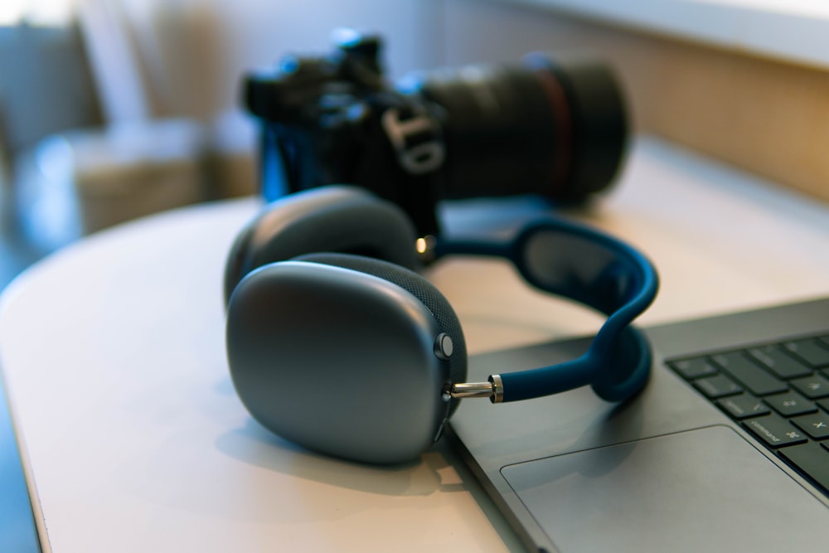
The estimate for the length of the camera lens is 5.7 inches.
Between the keyboard key seen at 749,374 and the camera lens, the lens is nearest to the keyboard key.
The physical length of the over-ear headphone comes to roughly 6.8 inches.
To grasp the camera lens, the gripper must open about 3.4 inches.
The black ear cup seen at 342,359 is roughly 3.2 inches across.
